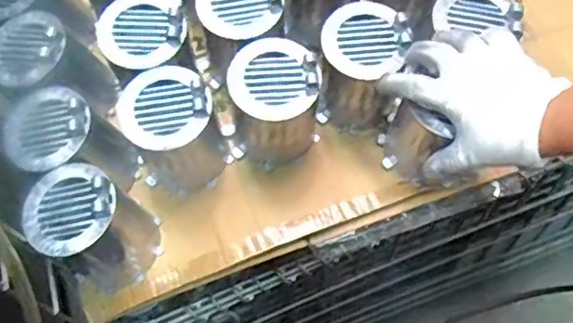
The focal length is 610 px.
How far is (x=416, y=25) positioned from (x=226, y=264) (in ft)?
1.11

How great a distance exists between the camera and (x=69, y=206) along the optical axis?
548 mm

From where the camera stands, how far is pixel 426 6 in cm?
67.1

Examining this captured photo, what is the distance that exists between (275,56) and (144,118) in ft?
0.45

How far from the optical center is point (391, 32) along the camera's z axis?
59.4 cm

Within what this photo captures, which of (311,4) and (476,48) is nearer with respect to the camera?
(476,48)

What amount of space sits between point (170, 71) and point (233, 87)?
6.2 cm

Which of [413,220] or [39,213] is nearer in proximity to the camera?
[39,213]

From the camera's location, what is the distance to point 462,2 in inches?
23.87

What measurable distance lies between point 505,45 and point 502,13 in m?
0.10

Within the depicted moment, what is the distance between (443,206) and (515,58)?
19.4cm

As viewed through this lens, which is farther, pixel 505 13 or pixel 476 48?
pixel 505 13

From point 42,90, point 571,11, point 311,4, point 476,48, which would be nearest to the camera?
point 476,48

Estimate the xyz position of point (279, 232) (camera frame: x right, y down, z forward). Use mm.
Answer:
(-7, 74, 639)

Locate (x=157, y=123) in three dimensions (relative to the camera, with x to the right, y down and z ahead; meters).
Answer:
(-0.119, -0.035, 0.562)

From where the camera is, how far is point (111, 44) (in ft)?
1.95

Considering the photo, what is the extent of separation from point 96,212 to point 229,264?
6.29 inches

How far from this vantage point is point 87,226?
53.6 cm

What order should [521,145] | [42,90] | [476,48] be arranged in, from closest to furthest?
1. [521,145]
2. [476,48]
3. [42,90]

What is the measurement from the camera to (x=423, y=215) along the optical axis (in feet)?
2.13

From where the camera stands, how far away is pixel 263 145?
647mm

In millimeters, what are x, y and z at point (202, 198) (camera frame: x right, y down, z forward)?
(-88, 38, 640)

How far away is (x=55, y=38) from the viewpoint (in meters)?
0.60
